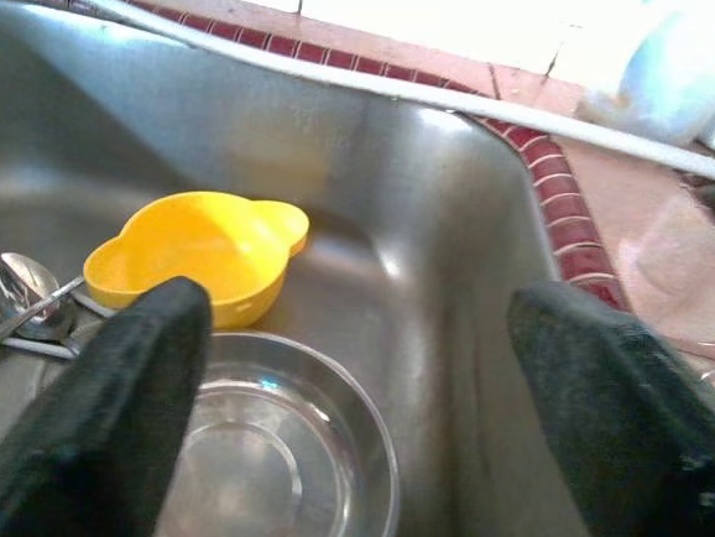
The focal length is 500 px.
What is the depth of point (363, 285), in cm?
36.9
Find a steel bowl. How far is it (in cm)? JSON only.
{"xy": [260, 454], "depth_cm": 27.1}
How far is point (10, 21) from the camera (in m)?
0.32
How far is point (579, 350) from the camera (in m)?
0.08
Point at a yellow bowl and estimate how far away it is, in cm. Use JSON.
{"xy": [198, 257], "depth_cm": 34.1}
